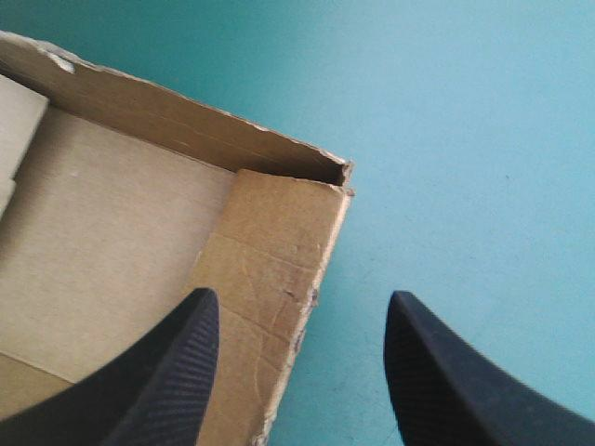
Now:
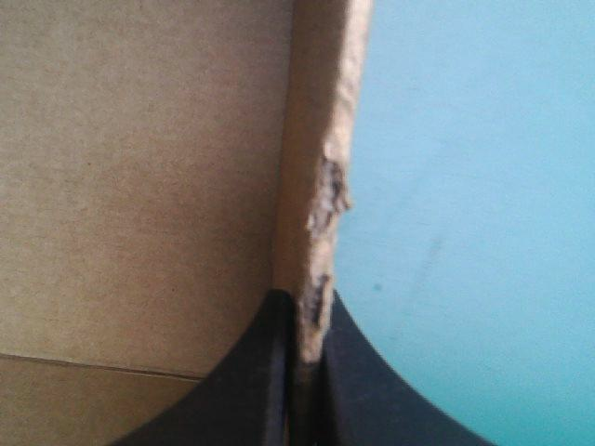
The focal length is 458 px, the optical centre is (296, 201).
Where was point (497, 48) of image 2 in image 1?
[542, 229]
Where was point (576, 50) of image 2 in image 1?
out of view
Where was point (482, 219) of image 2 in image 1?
[537, 360]
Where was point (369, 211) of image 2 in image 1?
hidden
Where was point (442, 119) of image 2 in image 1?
[500, 278]
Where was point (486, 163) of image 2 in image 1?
[538, 314]
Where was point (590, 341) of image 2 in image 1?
out of view
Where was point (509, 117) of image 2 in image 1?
[555, 280]
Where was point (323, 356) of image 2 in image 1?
on the gripper
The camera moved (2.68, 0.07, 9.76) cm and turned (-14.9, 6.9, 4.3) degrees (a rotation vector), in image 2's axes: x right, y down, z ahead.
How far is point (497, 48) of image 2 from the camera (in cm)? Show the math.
In image 1: (542, 229)
Lens distortion: small
With the camera's turn undone = (542, 229) rotated by (14.9, -6.9, -4.3) degrees = (476, 94)
Parallax in y = 94 − 48 = 46 px
Pixels from centre = 94 − 201 = -107 px
Depth = (focal length × move down − pixels from centre × move ahead) ÷ parallax = (458 × 0.07 − (-107) × 9.76) ÷ 46 = (32.06 − (-1044.32)) ÷ 46 = 1076.38 ÷ 46 = 23.4 cm
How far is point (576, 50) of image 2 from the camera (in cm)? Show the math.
In image 1: out of view, so can't triangulate
Estimated depth ≈ 24.4 cm
